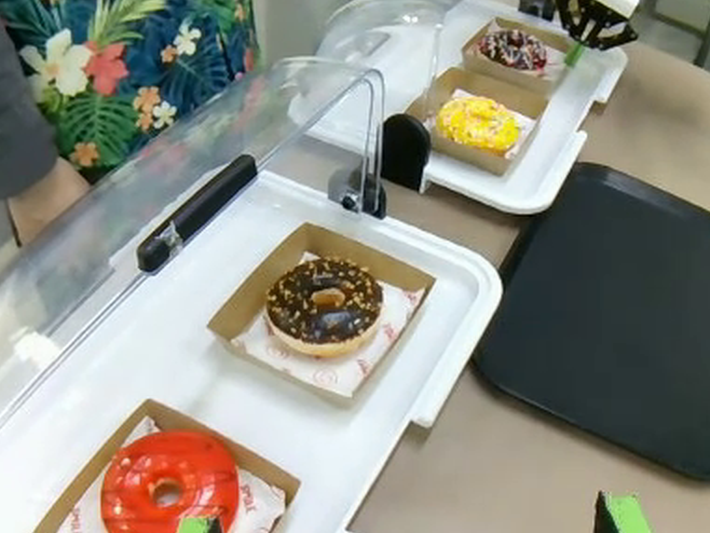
Q: Compared to point column 163, row 71, how much farther from the lens is point column 709, row 131? Report lengths in centimeters. No need to be exact.
A: 19cm.
Q: What distance is there between the black tray at column 634, row 312 and point column 405, row 15? Report lengths in centimeters. No need to be exact.
A: 35cm.
Q: Say which is more distant from the camera: point column 125, row 474 or point column 405, row 15.
A: Point column 405, row 15.
Q: the depth at the black tray at column 634, row 312? Report lengths in centimeters. No need to be exact.
A: 59cm.
Q: Quick one: depth of point column 464, row 524? Report lengths in centimeters. No need to be exact.
A: 44cm.
